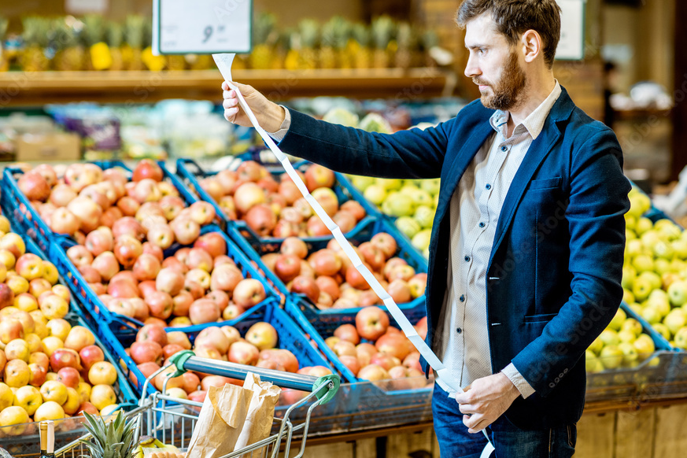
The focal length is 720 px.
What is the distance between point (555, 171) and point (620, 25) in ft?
29.1

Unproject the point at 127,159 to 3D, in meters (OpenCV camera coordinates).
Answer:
(-1.58, -0.51, 5.22)

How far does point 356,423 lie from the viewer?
213cm

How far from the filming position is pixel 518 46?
148 cm

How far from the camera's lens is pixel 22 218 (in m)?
2.71

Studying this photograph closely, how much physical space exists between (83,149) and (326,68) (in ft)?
6.35

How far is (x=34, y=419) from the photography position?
1908mm

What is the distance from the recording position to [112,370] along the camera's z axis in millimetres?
2092

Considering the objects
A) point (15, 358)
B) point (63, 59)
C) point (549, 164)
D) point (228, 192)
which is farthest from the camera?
point (63, 59)

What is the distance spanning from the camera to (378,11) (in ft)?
21.0

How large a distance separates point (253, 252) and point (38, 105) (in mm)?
3465

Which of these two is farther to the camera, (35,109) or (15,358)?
(35,109)

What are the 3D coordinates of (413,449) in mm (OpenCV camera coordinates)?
(221, 696, 2251)

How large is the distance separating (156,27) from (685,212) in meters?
2.83

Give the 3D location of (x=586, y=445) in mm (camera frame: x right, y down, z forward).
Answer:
(835, 742, 2452)

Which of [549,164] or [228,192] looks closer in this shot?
[549,164]

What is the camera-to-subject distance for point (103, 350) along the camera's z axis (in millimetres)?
2182

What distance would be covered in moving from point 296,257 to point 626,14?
8255mm

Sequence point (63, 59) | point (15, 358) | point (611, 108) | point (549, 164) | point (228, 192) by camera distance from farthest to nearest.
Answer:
point (611, 108) → point (63, 59) → point (228, 192) → point (15, 358) → point (549, 164)

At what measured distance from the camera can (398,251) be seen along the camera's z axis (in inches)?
115

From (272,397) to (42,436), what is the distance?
1.56 ft

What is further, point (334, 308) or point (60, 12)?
point (60, 12)

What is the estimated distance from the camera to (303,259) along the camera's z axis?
2815mm
